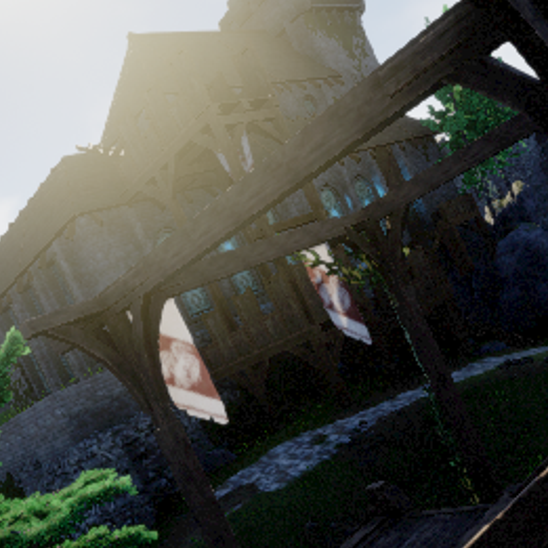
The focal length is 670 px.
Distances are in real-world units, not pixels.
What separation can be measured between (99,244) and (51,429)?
25.2 feet

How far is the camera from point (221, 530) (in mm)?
8281

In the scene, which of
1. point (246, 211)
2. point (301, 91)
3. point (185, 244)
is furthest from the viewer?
point (301, 91)

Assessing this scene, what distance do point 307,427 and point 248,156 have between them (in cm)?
1051

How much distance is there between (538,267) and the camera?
39.1m

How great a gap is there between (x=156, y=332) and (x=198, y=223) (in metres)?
2.45

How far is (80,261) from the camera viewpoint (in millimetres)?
27783

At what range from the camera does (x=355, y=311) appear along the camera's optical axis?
40.7ft

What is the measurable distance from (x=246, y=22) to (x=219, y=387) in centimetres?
3140

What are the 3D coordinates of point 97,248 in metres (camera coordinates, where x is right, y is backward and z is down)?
(-6.96, -26.84, -0.86)

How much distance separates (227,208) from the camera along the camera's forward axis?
21.7 feet

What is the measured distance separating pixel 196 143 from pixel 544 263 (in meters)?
23.0

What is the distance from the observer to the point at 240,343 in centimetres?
2528

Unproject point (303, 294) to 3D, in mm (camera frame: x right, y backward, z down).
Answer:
(979, -22743, 804)

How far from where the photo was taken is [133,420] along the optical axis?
77.2ft

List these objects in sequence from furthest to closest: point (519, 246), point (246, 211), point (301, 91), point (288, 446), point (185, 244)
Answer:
point (301, 91) > point (519, 246) > point (288, 446) > point (185, 244) > point (246, 211)

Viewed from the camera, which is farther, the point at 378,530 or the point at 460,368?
the point at 460,368

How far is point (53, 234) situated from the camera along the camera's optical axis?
27.8 meters

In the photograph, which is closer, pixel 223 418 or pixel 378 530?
pixel 223 418

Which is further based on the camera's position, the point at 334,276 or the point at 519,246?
the point at 519,246

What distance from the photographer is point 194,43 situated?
42.7 meters

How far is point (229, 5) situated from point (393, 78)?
4765 cm

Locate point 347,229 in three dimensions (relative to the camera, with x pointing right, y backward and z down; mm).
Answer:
(1291, -12135, -712)
